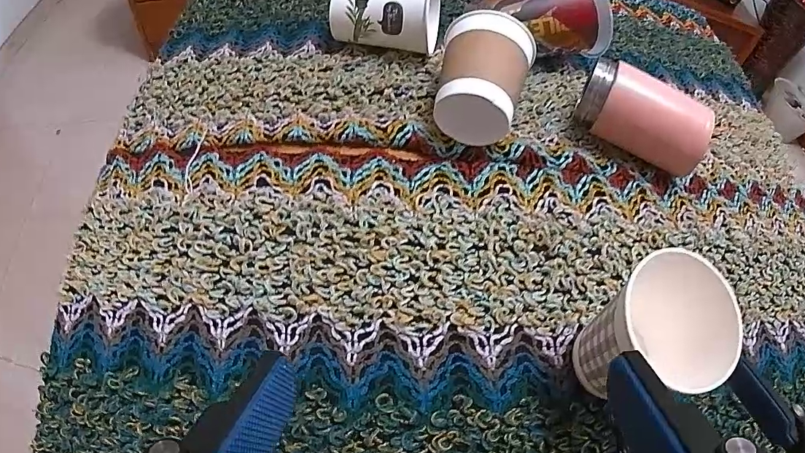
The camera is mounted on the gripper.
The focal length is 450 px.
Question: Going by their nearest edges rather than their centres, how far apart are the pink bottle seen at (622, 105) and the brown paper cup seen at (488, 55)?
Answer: approximately 44 mm

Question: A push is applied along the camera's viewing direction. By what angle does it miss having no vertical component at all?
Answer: approximately 60 degrees

